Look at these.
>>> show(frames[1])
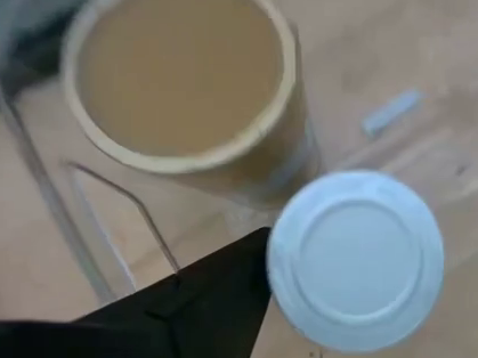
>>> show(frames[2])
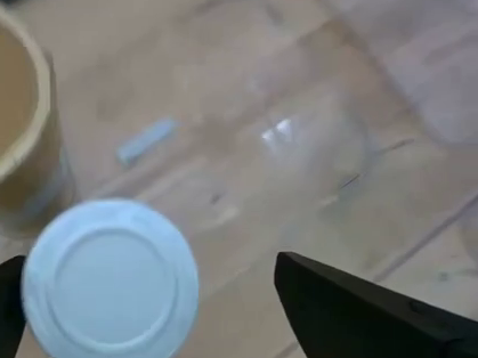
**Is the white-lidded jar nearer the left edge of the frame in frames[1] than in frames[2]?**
no

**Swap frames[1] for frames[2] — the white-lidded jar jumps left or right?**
left

